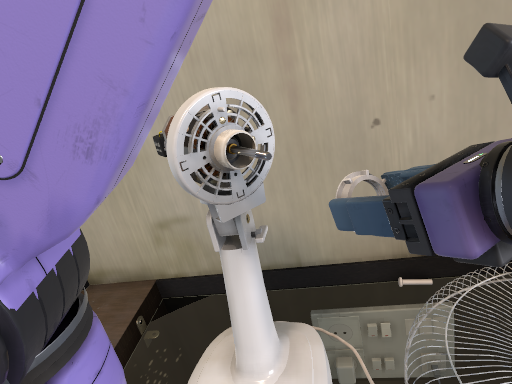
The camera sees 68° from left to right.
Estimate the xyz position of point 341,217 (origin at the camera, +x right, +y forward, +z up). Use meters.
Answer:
(0.074, 0.327, -0.022)

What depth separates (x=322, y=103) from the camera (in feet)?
2.020

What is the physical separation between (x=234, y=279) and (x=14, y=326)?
1.185 feet

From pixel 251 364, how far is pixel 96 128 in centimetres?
47.8

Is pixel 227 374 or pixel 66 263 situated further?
pixel 227 374

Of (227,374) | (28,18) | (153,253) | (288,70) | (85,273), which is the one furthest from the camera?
(153,253)

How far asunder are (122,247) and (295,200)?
15.32 inches

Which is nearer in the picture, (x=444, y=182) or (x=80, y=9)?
(x=80, y=9)

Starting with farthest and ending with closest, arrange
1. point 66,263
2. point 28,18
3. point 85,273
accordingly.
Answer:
point 85,273, point 66,263, point 28,18

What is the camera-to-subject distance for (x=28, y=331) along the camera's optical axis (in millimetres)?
141

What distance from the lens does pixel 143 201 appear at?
749 mm

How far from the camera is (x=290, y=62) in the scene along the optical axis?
59.6 cm

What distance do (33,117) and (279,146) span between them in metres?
0.560

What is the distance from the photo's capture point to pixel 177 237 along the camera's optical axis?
2.537ft

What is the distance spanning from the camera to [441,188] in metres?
0.220

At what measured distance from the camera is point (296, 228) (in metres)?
0.721

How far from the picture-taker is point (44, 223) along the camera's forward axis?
0.417ft

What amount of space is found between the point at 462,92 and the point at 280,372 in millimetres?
494

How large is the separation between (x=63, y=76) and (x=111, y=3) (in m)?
0.025

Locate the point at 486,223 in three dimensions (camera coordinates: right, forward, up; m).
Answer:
(0.136, 0.223, -0.019)

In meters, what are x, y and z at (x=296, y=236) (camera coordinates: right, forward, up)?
(0.078, 0.729, -0.086)

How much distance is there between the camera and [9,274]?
0.442 feet
